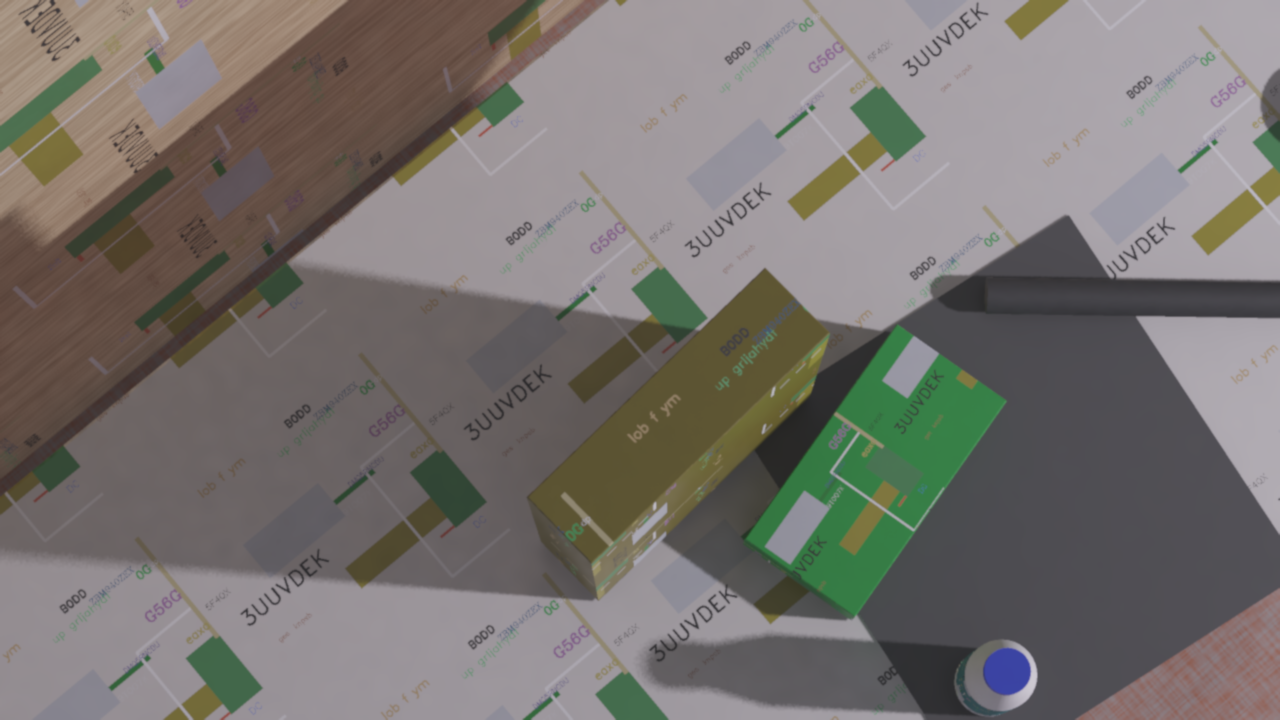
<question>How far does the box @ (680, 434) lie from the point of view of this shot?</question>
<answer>2.31 meters</answer>
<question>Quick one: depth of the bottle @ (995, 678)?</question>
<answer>2.46 meters</answer>
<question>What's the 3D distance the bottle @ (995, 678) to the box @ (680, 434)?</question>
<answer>0.30 meters</answer>
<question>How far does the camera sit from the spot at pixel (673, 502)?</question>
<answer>2.42 meters</answer>
